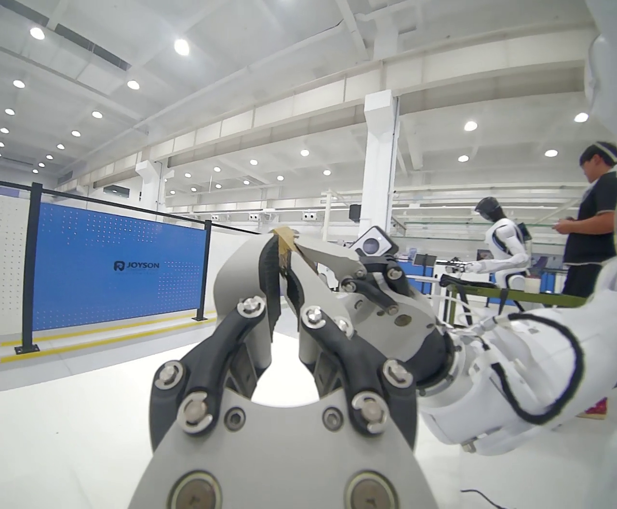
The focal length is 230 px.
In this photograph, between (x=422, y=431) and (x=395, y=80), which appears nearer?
(x=422, y=431)

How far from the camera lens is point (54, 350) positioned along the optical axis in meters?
1.471

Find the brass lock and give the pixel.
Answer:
[284,237]

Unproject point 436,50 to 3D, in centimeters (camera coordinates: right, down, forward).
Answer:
(190.2, -271.0, 279.7)

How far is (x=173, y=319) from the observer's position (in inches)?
95.87

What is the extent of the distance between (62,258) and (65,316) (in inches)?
17.53

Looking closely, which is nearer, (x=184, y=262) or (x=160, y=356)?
(x=160, y=356)

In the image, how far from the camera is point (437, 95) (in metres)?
3.363

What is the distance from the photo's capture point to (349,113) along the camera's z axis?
4157 mm

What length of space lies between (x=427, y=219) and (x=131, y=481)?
21.348 ft

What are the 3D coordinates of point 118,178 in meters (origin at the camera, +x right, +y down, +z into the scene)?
(-5.237, -2.372, 6.719)

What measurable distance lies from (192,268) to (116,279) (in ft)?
2.422

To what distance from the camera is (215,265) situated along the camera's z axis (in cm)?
280.4

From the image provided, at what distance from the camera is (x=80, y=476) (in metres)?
0.218

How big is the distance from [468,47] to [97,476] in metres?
4.466

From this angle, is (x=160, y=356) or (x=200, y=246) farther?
(x=200, y=246)

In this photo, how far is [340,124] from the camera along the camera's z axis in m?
4.227

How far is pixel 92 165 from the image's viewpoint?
6.461 m
